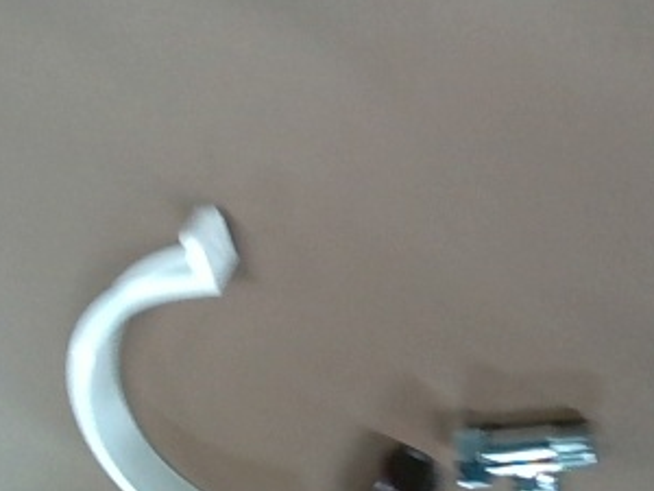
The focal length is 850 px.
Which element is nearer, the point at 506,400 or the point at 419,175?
the point at 419,175

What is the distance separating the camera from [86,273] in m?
0.402

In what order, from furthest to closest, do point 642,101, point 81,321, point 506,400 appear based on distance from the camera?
point 81,321, point 506,400, point 642,101

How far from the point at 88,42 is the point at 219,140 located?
0.063m

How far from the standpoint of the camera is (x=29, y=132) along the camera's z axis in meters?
0.376

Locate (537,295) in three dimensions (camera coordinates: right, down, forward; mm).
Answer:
(85, 20, 334)

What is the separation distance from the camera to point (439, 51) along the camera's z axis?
11.94 inches

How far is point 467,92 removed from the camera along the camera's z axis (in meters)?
0.306

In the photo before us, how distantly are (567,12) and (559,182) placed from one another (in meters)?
0.063

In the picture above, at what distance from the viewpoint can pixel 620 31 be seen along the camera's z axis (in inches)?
11.00

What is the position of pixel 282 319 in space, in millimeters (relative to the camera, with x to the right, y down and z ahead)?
(-19, 33, 380)

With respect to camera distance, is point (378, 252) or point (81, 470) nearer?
point (378, 252)

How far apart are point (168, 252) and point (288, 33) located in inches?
4.54

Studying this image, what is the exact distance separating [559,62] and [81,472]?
32.8 centimetres

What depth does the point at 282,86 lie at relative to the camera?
0.330m

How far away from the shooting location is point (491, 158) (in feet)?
1.033

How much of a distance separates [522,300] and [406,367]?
0.063m

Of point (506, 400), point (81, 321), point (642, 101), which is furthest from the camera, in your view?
point (81, 321)

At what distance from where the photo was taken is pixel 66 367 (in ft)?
1.419

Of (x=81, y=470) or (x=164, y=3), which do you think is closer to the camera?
(x=164, y=3)

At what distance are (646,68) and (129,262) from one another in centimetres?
23.6

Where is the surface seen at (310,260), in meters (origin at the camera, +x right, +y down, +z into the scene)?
(-0.006, 0.006, 0.361)

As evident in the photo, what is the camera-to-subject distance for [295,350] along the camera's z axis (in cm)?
38.5
